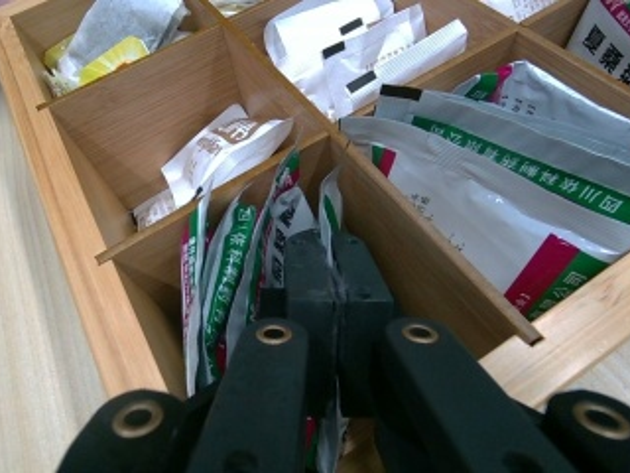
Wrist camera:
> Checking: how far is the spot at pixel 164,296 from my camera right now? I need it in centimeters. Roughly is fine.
The camera is 13 centimeters from the spot at pixel 164,296.
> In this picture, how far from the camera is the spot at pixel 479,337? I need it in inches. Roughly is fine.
About 4 inches from the camera.
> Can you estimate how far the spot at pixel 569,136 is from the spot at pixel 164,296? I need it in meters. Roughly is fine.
Close to 0.12 meters.
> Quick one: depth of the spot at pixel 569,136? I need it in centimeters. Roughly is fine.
The depth is 11 centimeters.
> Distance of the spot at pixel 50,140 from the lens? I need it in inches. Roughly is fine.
The depth is 5 inches.
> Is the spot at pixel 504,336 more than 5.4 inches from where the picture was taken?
No.
